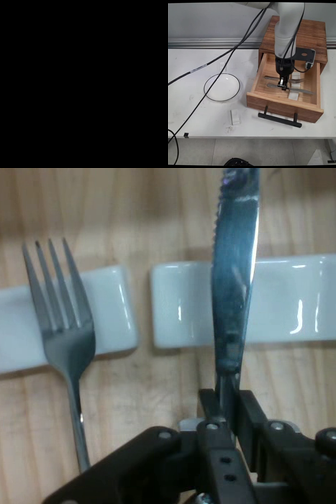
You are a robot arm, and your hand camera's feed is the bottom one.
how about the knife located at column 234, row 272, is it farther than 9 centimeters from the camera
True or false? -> True.
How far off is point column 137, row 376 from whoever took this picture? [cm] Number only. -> 24.7
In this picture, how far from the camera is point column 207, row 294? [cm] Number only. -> 22.7
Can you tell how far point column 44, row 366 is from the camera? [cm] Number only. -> 24.6
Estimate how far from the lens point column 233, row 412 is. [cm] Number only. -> 17.7
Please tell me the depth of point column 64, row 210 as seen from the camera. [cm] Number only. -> 23.7
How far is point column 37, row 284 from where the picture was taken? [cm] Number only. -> 21.9
